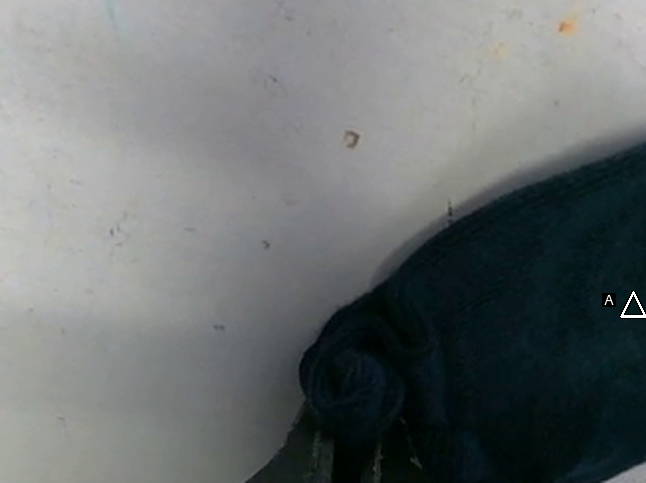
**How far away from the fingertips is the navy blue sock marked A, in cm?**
The distance separating the navy blue sock marked A from the fingertips is 6.6 cm.

